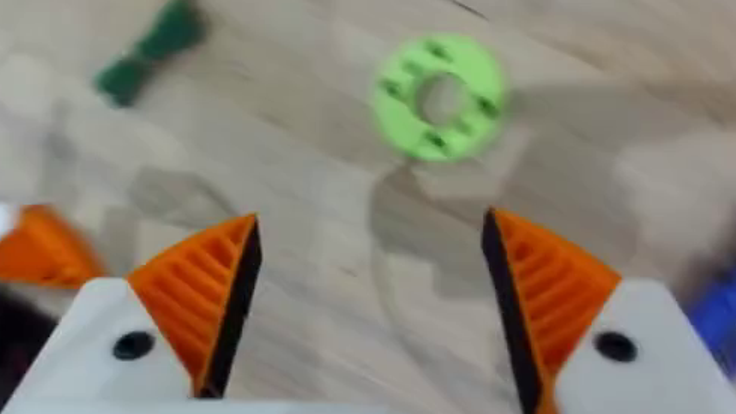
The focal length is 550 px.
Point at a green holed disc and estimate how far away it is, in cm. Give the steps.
Location: (438, 54)
Edges: (374, 97), (503, 97)
Size in pixels = 503 − 374 = 129 px
Physical size ≈ 8.9 cm
Distance = focal length × physical size / size in pixels = 550 × 8.9 / 129 = 37.9 cm
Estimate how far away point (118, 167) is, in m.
0.459
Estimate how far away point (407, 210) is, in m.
0.414
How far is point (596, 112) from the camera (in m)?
0.379
